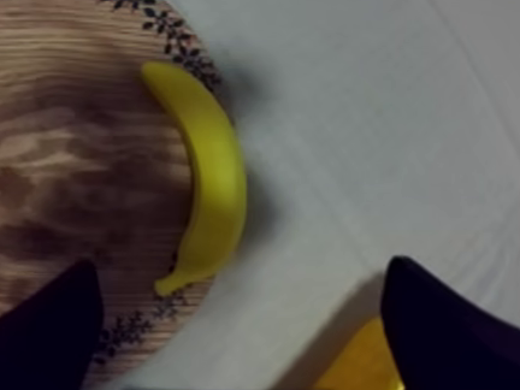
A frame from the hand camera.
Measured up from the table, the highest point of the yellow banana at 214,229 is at 4 cm.
